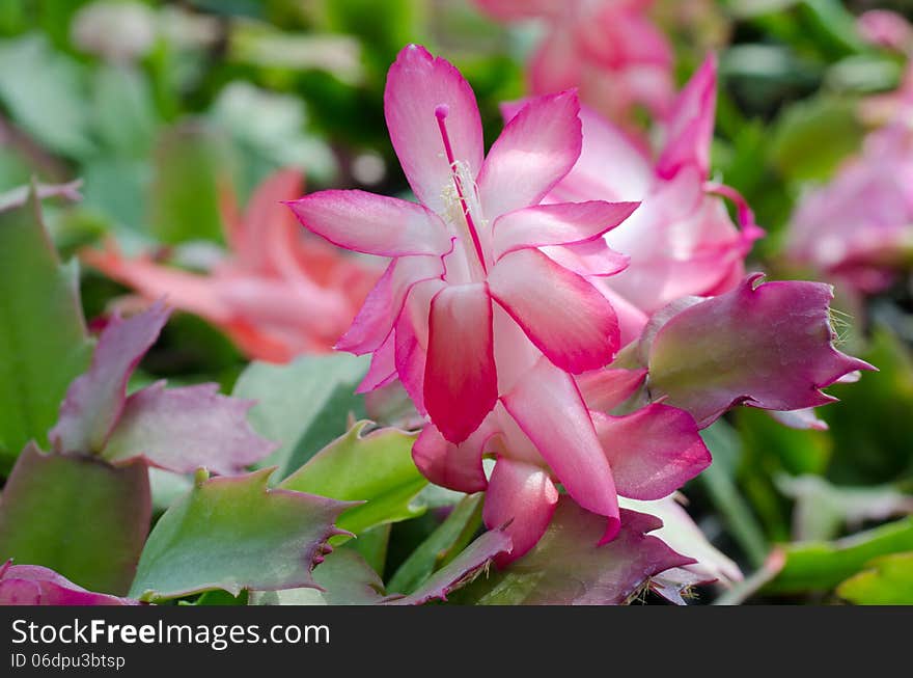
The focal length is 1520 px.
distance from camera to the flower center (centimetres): 20
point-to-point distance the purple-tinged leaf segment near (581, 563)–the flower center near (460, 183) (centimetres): 5
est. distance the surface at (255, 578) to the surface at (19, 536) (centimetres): 5
